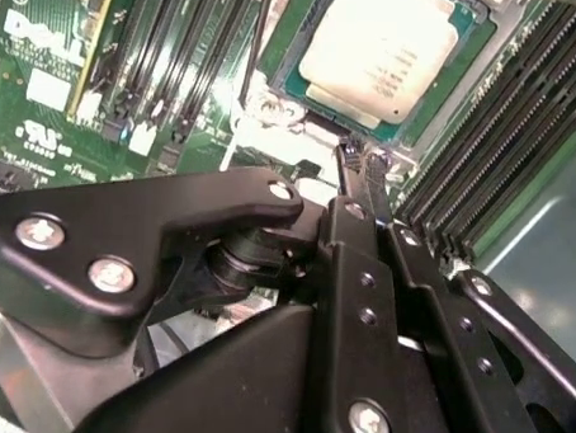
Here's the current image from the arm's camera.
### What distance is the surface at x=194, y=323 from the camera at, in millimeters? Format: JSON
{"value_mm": 260}

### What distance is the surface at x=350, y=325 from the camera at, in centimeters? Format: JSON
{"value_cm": 8.1}

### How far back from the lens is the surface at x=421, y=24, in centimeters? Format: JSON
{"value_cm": 15.7}

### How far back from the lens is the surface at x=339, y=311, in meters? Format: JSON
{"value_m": 0.082}

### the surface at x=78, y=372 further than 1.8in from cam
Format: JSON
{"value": true}

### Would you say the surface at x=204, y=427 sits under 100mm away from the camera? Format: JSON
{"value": true}

